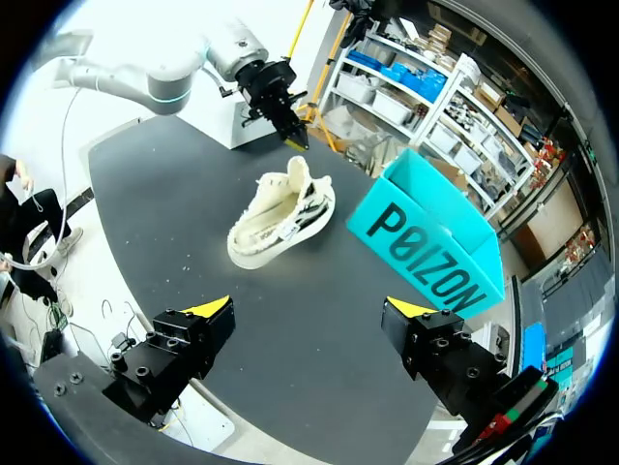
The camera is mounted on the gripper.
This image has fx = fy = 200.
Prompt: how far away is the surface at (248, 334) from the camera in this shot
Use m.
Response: Approximately 0.265 m.

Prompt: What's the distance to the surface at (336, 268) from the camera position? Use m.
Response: Approximately 0.386 m.

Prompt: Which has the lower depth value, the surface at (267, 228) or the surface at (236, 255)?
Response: The surface at (236, 255).

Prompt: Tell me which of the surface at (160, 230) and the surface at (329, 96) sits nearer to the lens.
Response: The surface at (160, 230).

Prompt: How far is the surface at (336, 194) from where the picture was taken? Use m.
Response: Approximately 0.520 m.

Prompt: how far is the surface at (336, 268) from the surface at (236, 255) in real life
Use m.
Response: Approximately 0.188 m.

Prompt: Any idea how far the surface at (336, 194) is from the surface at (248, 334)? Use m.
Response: Approximately 0.389 m.

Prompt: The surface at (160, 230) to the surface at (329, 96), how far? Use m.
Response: Approximately 2.504 m.

